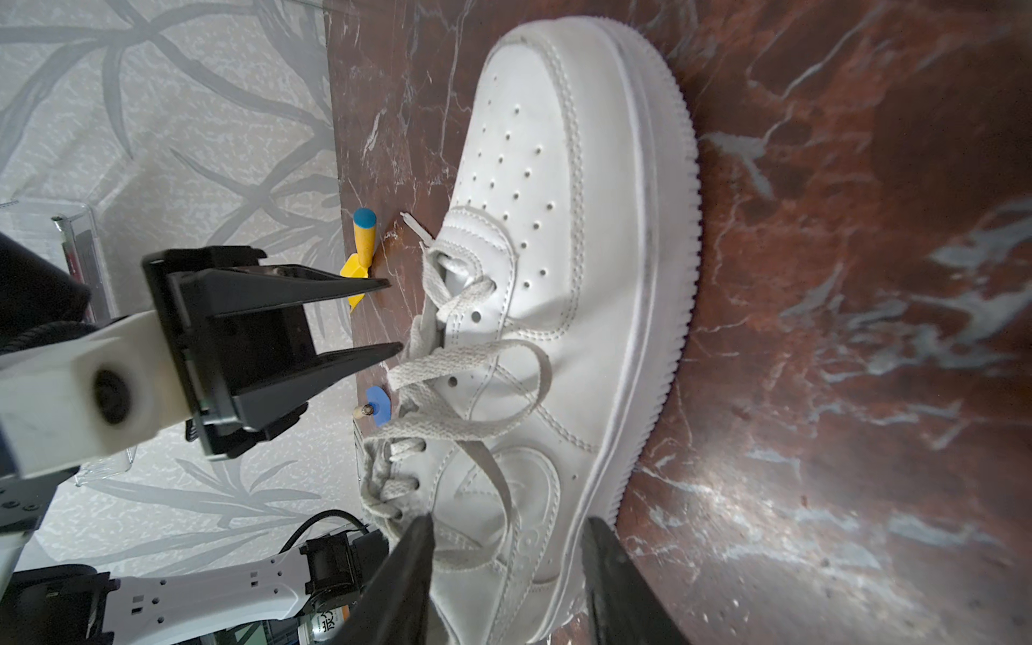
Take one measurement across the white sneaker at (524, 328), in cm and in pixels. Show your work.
True size ≈ 10.2 cm
Endpoints: (426, 298), (673, 375)
Apparent size = sqrt((673 - 426)^2 + (375 - 298)^2) = 259 px
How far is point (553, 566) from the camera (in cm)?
15.5
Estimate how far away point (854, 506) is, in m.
0.10
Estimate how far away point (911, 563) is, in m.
0.10
